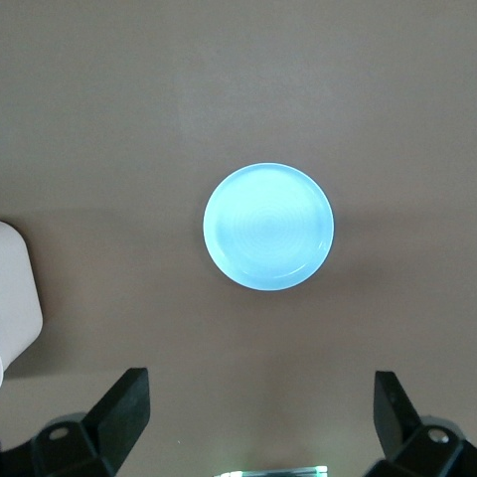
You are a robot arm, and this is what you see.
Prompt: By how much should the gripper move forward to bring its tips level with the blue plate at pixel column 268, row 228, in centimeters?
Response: The blue plate at pixel column 268, row 228: 40.5 cm.

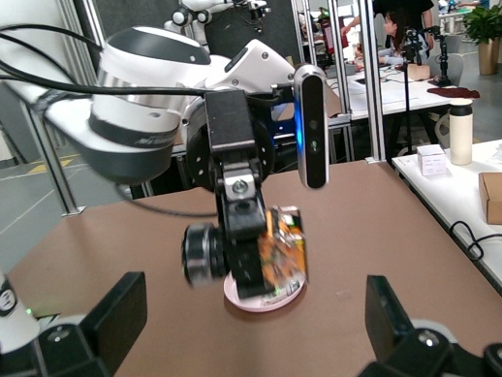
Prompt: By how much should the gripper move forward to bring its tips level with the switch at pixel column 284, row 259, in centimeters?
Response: The switch at pixel column 284, row 259: 12.8 cm.

